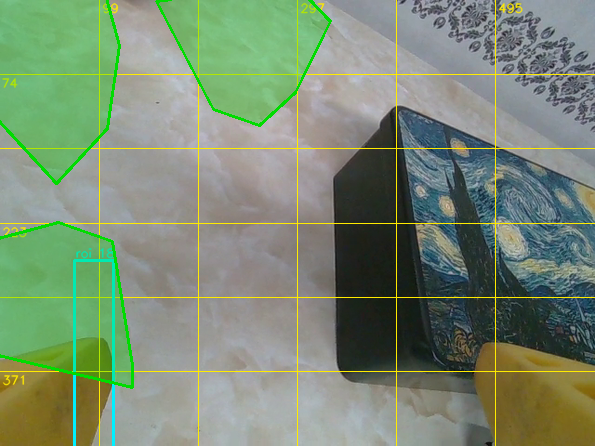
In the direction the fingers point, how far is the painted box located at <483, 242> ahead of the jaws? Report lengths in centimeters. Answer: About 13.3 cm
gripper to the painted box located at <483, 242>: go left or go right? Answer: Right
